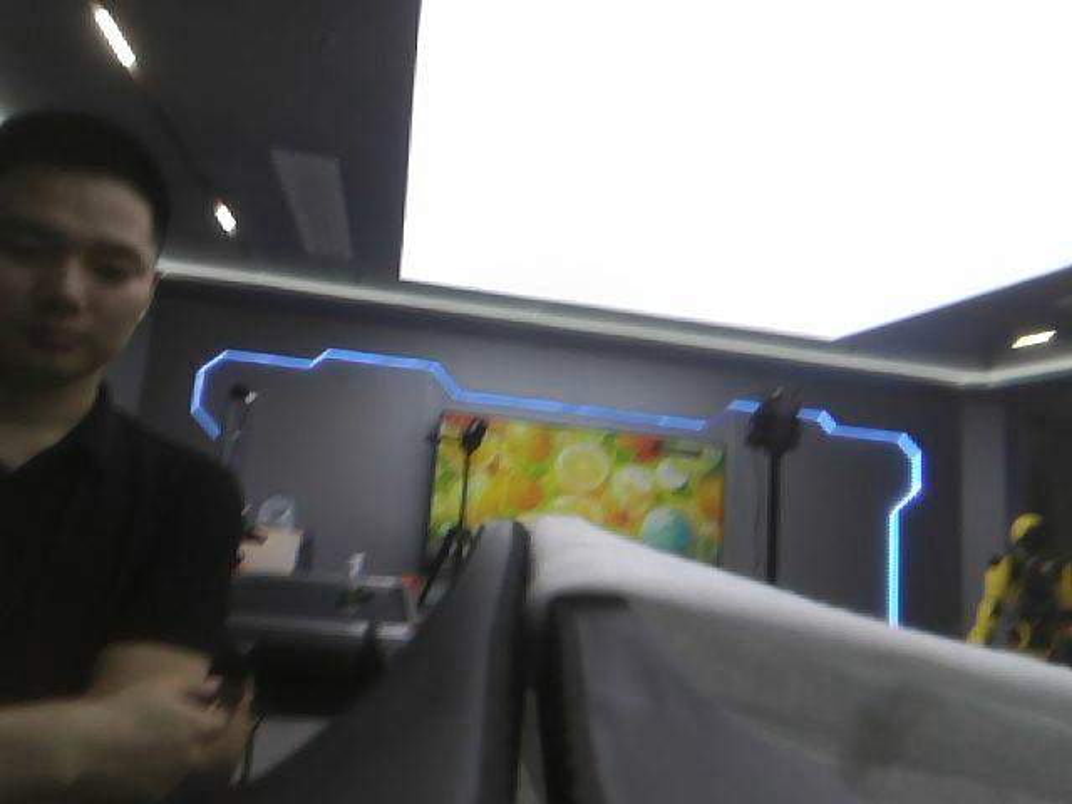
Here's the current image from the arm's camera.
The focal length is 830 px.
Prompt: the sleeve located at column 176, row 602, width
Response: About 3.1 inches.

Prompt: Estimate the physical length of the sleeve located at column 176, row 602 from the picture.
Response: About 6.8 inches.

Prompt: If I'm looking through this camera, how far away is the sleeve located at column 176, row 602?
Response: About 29.5 inches.

